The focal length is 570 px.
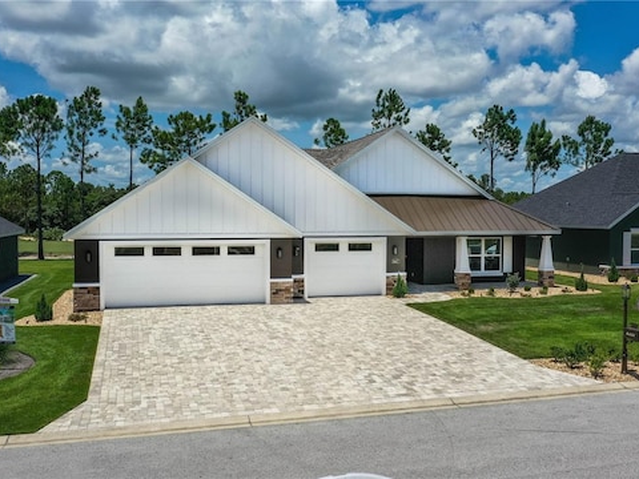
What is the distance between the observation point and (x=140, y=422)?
9072 mm

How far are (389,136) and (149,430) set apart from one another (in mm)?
20578

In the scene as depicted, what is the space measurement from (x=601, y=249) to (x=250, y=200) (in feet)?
63.7

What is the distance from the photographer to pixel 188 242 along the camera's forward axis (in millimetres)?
19627

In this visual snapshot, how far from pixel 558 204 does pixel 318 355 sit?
26168 mm

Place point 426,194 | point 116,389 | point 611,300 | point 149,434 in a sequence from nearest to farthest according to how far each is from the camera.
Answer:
point 149,434, point 116,389, point 611,300, point 426,194

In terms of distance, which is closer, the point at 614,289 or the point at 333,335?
the point at 333,335

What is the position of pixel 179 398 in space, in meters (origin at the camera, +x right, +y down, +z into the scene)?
(-2.49, 2.83, 10.24)

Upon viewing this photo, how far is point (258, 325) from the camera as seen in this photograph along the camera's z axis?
16745 mm

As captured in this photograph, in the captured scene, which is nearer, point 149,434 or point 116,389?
point 149,434

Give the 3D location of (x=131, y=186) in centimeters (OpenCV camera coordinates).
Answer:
(-1720, -481, 5272)

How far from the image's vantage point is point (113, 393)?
10.5m

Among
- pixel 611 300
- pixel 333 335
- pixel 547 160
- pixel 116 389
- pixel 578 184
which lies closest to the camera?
pixel 116 389

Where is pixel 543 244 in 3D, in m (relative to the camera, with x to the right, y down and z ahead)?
(9.90, 0.20, 25.19)

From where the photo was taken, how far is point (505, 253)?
1048 inches

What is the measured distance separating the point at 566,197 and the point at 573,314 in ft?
60.1

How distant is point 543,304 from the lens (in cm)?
2051

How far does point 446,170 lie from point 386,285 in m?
8.13

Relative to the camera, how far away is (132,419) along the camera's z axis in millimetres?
9191

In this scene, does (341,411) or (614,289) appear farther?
(614,289)

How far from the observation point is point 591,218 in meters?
30.1

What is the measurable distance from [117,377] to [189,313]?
6.98 m

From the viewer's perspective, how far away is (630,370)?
12.2 meters
